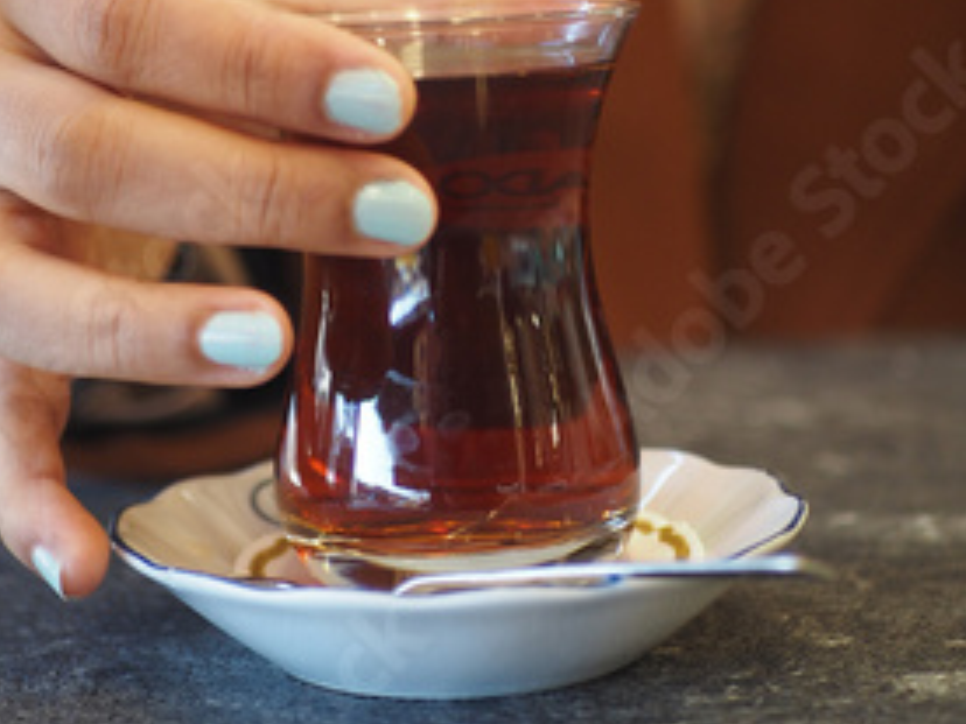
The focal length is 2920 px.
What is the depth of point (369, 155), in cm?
49.1
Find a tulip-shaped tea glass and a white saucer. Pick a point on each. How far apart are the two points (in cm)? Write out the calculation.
Tulip-shaped tea glass: at (467, 320), depth ≈ 49.3 cm
White saucer: at (449, 620), depth ≈ 45.2 cm
Gap in the image plane ≈ 4.3 cm
Depth gap = 49.3 − 45.2 = 4.1 cm
Total distance = √(gap in the image plane² + depth gap²) = √(4.3² + 4.1²) = 5.9 cm
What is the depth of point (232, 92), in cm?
49.8
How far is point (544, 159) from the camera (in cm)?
49.6
